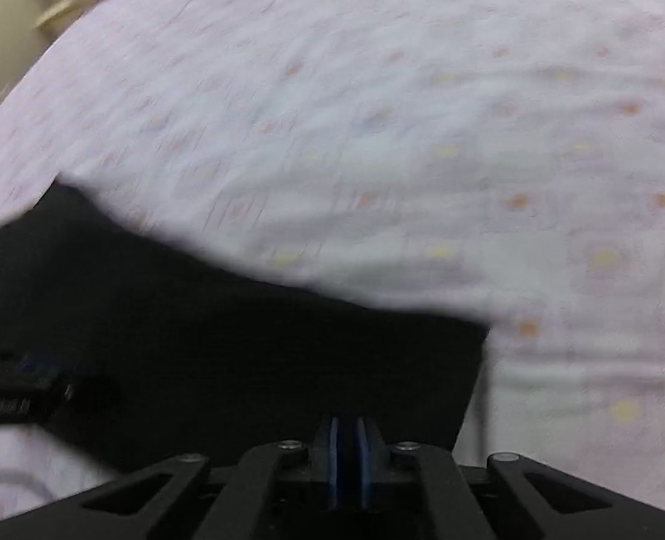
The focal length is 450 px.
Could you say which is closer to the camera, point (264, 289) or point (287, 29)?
point (264, 289)

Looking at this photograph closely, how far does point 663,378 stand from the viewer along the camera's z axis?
0.15 m

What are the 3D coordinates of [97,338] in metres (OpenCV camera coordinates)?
(-0.147, 0.040, 0.256)

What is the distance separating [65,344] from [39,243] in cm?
12.0

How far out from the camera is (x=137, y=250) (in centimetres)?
28.9

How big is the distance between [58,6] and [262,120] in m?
1.75

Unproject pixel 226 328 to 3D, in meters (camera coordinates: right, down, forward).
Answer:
(-0.055, 0.029, 0.230)

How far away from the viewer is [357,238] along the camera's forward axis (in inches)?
9.64

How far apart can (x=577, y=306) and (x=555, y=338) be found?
0.02 m

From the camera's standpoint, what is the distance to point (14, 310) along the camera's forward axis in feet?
0.99

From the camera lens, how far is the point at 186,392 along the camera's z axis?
0.22 meters

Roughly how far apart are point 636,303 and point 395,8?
350mm

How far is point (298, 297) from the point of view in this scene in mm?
230

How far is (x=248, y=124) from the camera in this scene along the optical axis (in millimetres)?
335

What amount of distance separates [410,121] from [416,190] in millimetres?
64

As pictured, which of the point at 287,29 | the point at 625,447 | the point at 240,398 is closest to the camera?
the point at 625,447

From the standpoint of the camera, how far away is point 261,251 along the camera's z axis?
0.26 m

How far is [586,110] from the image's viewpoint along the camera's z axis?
25.0 centimetres

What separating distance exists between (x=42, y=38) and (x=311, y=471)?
216.8 cm

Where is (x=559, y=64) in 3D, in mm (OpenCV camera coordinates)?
(164, -156, 282)

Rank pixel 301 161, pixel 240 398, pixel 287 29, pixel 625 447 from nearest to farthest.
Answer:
pixel 625 447, pixel 240 398, pixel 301 161, pixel 287 29

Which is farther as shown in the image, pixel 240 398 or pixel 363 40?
pixel 363 40

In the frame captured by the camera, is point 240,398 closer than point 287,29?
Yes
